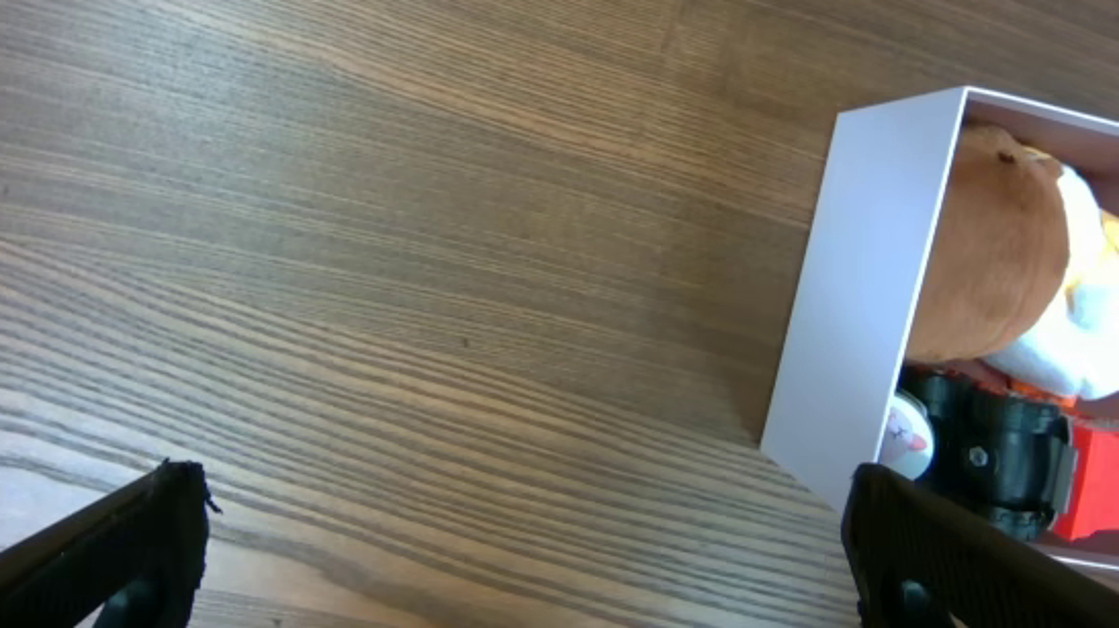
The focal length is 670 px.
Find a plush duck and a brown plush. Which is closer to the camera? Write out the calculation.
Plush duck: at (1105, 334), depth ≈ 31.0 cm
Brown plush: at (1001, 252), depth ≈ 28.0 cm
Depths: 28.0 < 31.0
Answer: brown plush
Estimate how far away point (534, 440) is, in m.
0.354
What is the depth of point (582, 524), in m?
0.361
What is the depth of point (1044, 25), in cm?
36.7
